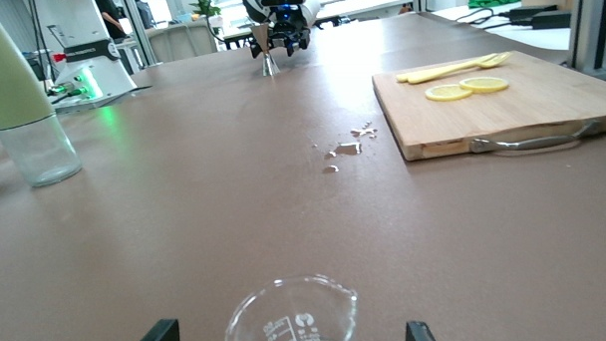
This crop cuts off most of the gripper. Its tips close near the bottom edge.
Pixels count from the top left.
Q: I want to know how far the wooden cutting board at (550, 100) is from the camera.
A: Roughly 16.0 inches.
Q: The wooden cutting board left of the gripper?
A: No
